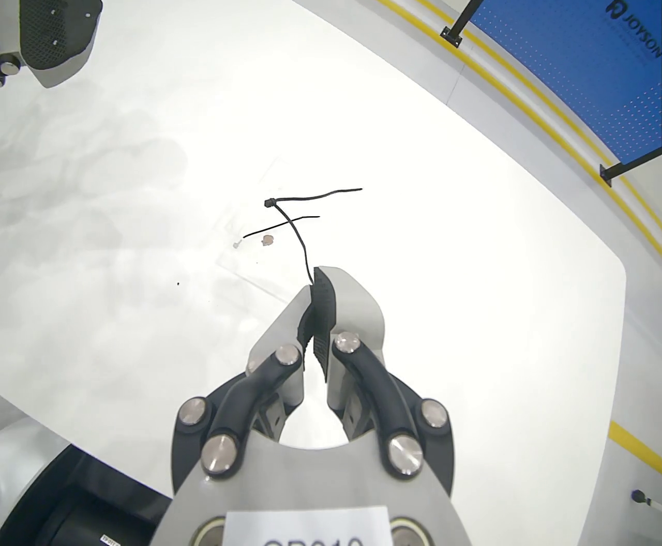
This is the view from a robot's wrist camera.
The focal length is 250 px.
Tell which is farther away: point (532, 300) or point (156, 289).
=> point (532, 300)
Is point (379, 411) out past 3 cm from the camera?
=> yes
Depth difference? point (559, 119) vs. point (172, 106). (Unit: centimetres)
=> 140.0
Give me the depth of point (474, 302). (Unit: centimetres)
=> 31.3
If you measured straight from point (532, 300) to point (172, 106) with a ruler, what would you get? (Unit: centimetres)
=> 52.5
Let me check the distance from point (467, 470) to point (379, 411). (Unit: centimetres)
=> 30.6
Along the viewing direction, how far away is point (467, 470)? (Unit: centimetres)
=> 25.1
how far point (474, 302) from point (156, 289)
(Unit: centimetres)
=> 35.8
